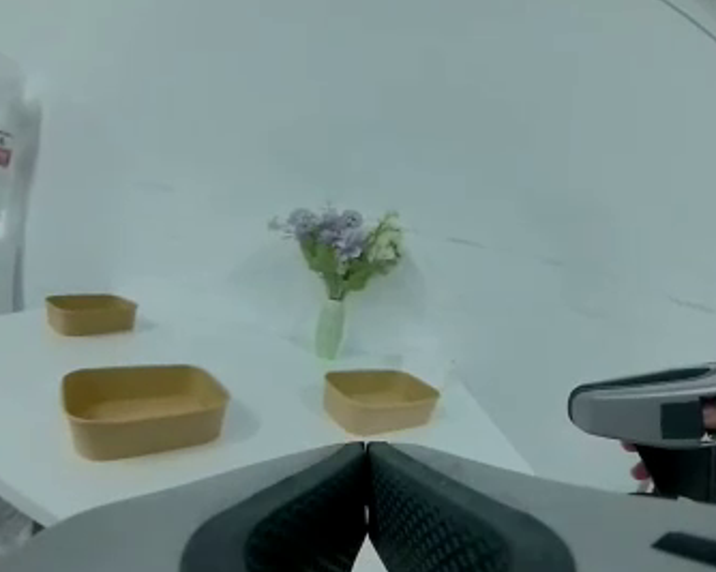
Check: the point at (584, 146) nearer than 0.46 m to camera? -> no
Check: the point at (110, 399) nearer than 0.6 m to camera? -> yes
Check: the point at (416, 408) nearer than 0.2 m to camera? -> no
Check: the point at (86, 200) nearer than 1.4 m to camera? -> yes
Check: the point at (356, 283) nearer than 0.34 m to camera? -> no
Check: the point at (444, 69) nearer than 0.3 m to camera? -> no
